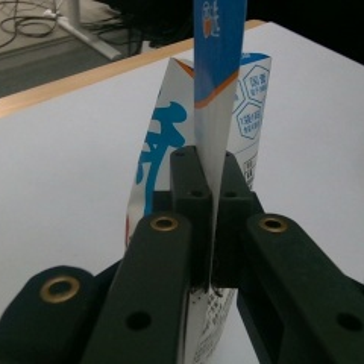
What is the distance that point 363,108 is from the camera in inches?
16.62

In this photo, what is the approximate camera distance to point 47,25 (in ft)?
5.957

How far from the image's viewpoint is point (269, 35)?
1.737 ft

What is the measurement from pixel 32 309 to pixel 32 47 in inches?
73.50

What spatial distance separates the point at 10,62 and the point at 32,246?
1589mm

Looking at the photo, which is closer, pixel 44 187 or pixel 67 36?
pixel 44 187

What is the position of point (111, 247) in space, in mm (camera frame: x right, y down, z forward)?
(-48, 45, 222)

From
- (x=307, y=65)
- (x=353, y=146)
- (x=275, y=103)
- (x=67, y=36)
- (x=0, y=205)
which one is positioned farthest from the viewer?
(x=67, y=36)

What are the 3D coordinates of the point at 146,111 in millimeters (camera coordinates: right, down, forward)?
(-36, -72, 334)

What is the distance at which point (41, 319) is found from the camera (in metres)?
0.054

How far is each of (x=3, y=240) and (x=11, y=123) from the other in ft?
0.400

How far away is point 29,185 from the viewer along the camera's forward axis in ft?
0.803

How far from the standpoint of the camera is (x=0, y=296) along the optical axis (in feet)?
0.616

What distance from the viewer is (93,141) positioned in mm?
290

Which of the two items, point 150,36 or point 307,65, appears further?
point 150,36

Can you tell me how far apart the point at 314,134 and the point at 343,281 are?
33.1cm

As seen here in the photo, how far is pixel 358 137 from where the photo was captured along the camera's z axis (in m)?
0.374
